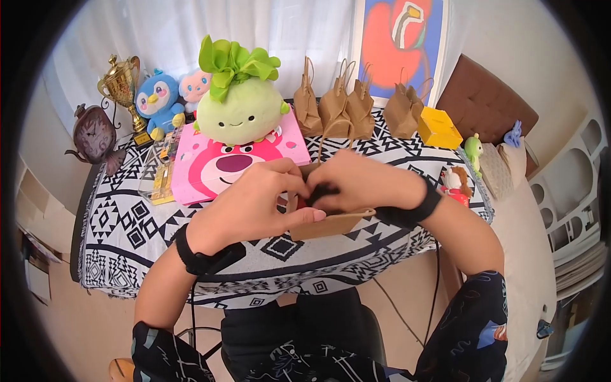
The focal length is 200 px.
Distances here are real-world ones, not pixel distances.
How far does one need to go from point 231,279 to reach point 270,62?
0.413 metres

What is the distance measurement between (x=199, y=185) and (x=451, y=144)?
0.840 metres

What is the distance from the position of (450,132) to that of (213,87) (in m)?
0.791

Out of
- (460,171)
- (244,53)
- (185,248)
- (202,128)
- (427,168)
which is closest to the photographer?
(185,248)

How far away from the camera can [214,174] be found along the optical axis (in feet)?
1.190

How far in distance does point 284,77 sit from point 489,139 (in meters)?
1.381

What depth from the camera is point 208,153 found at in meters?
0.388

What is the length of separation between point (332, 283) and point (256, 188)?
1.312ft

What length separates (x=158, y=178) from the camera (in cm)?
39.4

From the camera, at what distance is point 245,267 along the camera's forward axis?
1.146 ft

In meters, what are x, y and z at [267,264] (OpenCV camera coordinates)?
(-0.094, 0.132, 0.361)

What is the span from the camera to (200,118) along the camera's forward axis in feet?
1.016

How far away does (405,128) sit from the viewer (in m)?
0.540

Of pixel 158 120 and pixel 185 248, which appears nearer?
pixel 185 248

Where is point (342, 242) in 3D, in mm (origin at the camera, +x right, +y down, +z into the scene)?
(56, 95, 400)

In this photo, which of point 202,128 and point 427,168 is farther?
point 427,168

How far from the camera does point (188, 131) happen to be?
0.423 metres

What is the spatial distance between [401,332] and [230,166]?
120.8cm

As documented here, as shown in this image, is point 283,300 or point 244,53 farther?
point 283,300

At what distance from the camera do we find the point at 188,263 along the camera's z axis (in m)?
0.181

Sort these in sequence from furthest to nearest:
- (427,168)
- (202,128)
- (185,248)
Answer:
(427,168) > (202,128) > (185,248)

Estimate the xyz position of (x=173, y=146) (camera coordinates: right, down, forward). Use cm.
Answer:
(-38.0, -13.7, 41.4)

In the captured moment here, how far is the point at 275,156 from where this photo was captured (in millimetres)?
406
